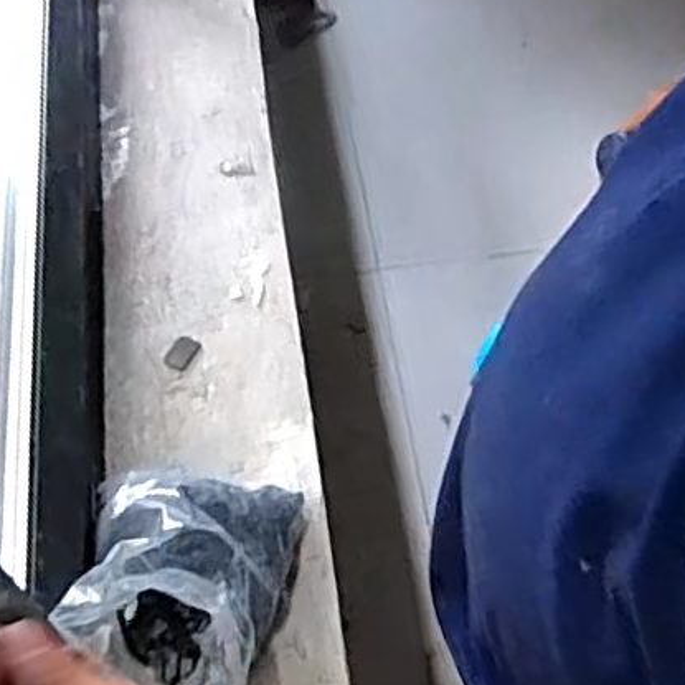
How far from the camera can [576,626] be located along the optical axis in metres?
0.349

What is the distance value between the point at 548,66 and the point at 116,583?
177.0cm

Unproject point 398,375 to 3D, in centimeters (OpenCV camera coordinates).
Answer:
(9.1, 5.3, 163.4)

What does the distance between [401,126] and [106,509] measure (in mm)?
1501

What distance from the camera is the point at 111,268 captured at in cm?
97.4

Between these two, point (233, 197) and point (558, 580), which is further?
point (233, 197)

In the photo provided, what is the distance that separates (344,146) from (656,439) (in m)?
1.886

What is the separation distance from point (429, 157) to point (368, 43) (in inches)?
10.89

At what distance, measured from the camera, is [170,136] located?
3.516 ft

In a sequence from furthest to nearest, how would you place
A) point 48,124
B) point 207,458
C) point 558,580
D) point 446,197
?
point 446,197 > point 48,124 > point 207,458 > point 558,580

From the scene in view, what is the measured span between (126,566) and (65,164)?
44.4cm

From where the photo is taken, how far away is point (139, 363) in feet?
3.034

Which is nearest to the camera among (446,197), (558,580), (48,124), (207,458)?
(558,580)

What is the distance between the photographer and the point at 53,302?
2.986ft

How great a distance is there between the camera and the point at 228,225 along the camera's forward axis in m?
1.018

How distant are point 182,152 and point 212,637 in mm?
528

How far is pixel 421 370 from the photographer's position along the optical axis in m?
1.646

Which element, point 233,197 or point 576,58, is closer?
point 233,197

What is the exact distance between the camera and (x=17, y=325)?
35.13 inches

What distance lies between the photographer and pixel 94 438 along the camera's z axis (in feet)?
2.859

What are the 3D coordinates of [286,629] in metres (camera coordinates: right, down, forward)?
(-0.045, 0.227, 0.799)

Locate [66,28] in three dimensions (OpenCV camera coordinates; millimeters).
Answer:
(-306, -348, 1085)

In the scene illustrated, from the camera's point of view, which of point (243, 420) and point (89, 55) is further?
point (89, 55)
